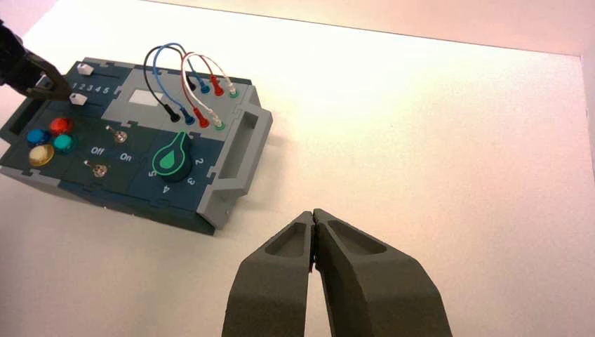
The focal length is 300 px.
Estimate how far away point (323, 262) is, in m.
0.121
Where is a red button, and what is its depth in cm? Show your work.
Pixel: (60, 126)
Endpoints: (50, 126), (73, 126)
Span in pixels = 73 − 50 = 23 px
True span ≈ 3.1 cm
Depth = focal length × true span ÷ span in pixels = 300 × 3.1 ÷ 23 = 40.4 cm
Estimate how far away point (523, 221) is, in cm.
39.6
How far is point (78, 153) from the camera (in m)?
0.404
